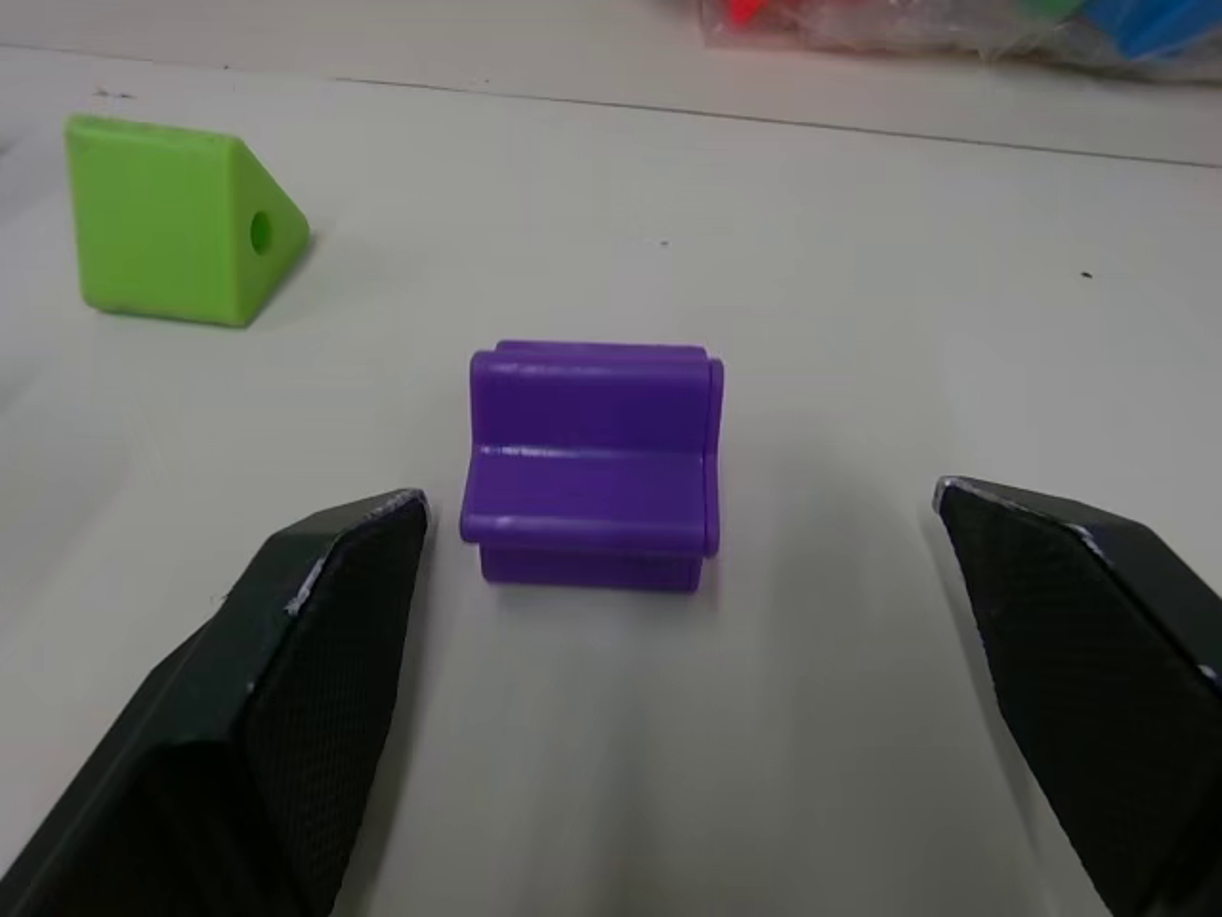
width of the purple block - 3.2cm
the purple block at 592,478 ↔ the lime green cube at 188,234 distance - 8.9cm
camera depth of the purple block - 9.5cm
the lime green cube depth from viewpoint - 12.9cm
